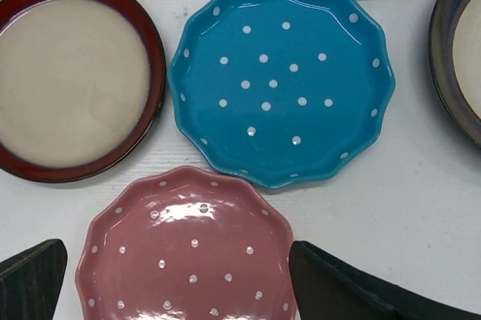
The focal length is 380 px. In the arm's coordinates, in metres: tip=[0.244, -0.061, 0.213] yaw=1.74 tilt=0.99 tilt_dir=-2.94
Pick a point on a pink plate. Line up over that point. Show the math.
Pink plate: at (186, 280)
Going straight down, the gripper lands at: (196, 246)
Error right in the image ~ -0.009 m
Error up in the image ~ -0.031 m
Image right, in the arm's axes = (cos(yaw), sin(yaw)) = (cos(1.74), sin(1.74)) = (-0.168, 0.986)
Image up, in the arm's axes = (-sin(yaw), cos(yaw)) = (-0.986, -0.168)
Move = error right * image right + error up * image up = -0.009 * (-0.168, 0.986) + (-0.031) * (-0.986, -0.168) = (0.032, -0.004) m
Target = tip + move = (0.244, -0.061) + (0.032, -0.004) = (0.276, -0.065) m
Length of the move = sqrt(0.032**2 + (-0.004)**2) = 0.032 m
Already lined up (within 0.02 m)? 0.032 >= 0.02, so no
